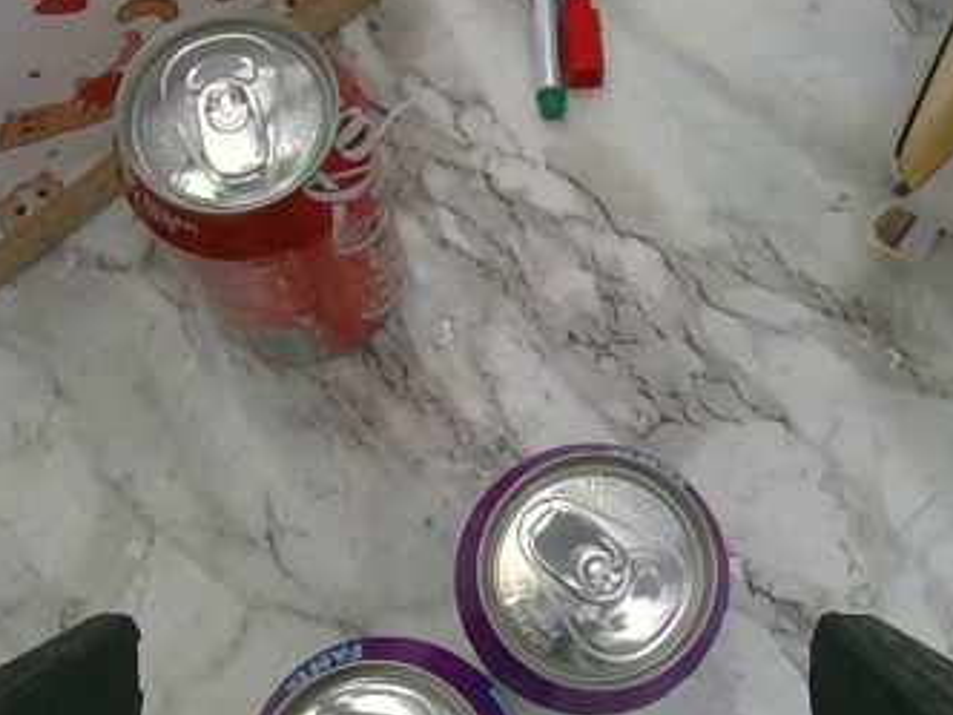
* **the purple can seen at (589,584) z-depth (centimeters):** 26
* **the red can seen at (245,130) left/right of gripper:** left
